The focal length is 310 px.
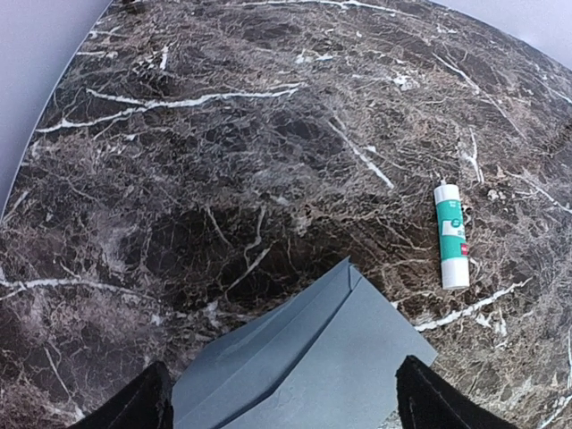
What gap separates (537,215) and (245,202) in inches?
12.79

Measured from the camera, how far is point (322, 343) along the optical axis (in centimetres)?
20.8

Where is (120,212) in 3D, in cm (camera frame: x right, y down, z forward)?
(-13.0, -0.3, 23.0)

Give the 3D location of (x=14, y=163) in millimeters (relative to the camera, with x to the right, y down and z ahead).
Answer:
(-277, -55, 236)

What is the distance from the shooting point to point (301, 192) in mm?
248

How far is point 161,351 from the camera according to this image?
0.198 m

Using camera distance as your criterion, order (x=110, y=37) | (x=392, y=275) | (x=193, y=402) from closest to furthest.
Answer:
(x=193, y=402), (x=392, y=275), (x=110, y=37)

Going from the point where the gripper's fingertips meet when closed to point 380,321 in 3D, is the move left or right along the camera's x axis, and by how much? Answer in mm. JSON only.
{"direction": "right", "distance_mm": 75}

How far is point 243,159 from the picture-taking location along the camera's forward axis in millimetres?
255

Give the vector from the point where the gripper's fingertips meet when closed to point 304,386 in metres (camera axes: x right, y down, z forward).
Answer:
(0.016, 0.068, 0.104)

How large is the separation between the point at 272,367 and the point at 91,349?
14.0 centimetres

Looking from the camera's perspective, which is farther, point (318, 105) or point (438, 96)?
point (438, 96)

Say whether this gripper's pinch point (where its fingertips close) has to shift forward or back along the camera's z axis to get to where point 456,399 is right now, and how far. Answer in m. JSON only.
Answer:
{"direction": "back", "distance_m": 0.032}

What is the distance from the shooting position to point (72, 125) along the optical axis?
25.6cm

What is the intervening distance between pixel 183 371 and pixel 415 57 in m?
0.414

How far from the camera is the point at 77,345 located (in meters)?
0.191

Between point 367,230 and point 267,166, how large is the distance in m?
0.098

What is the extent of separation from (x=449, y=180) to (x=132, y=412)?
30.2 cm

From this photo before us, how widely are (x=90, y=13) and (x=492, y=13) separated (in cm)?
69.5

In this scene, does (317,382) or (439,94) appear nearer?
(317,382)

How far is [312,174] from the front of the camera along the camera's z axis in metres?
0.255

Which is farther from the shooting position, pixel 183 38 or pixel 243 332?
pixel 183 38

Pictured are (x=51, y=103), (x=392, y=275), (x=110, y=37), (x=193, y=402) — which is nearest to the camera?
(x=193, y=402)

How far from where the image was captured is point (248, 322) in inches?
8.31

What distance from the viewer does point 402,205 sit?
9.95 inches

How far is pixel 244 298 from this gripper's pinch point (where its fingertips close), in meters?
0.127

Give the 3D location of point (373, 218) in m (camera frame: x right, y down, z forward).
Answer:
(0.078, 0.002, 0.246)
